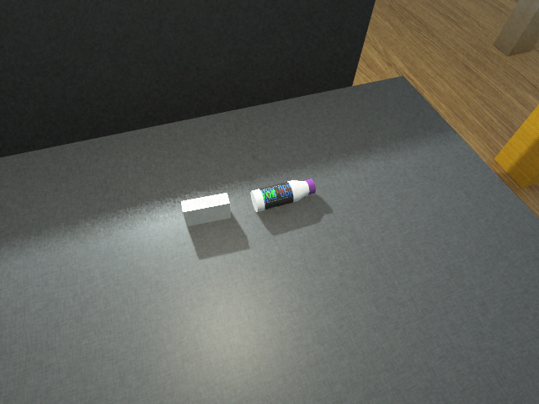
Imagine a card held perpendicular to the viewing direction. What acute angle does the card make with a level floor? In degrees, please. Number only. 36
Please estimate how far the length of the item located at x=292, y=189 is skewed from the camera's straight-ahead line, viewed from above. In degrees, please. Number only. 67
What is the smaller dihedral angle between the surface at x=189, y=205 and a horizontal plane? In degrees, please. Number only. 1
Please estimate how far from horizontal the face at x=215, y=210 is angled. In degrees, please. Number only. 89
